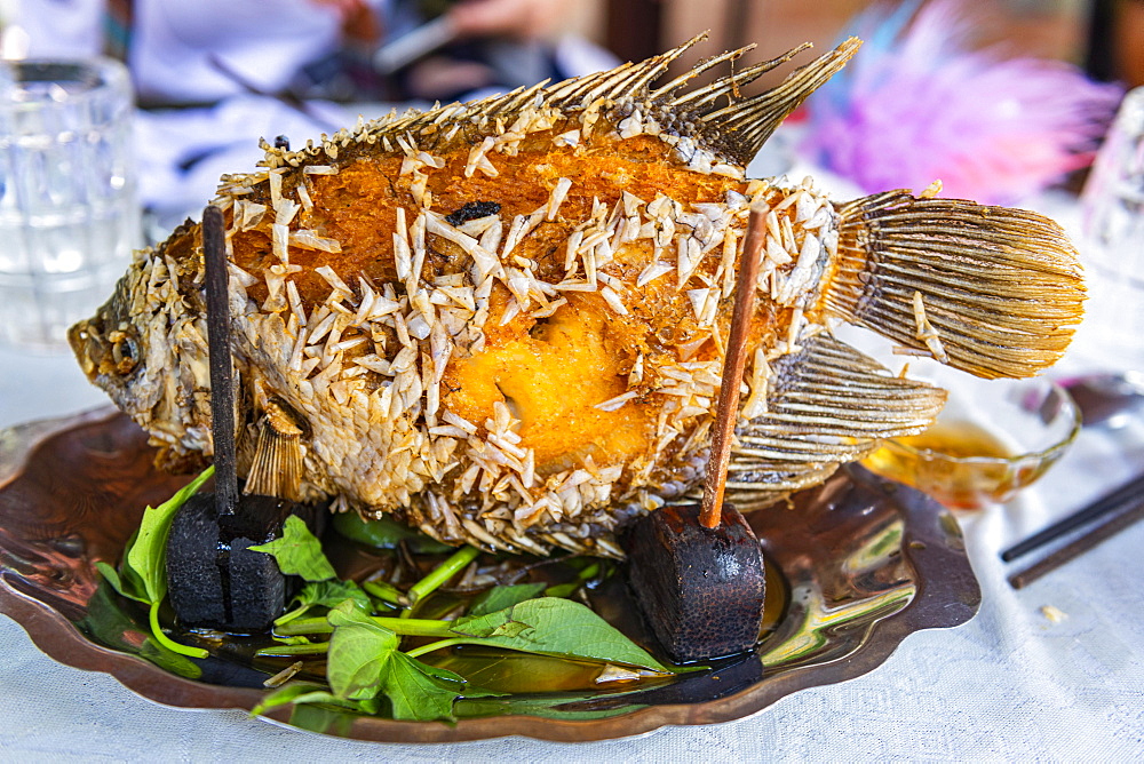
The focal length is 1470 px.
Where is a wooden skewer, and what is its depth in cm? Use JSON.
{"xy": [733, 368], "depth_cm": 43.2}
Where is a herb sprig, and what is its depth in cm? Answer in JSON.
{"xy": [384, 623], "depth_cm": 44.6}
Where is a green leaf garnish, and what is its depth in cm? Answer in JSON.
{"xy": [556, 634], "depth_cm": 44.3}
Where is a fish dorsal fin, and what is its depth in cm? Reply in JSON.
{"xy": [608, 94], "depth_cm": 45.3}
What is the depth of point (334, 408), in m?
0.449
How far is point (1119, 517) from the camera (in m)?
0.534
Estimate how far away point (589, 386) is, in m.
0.456
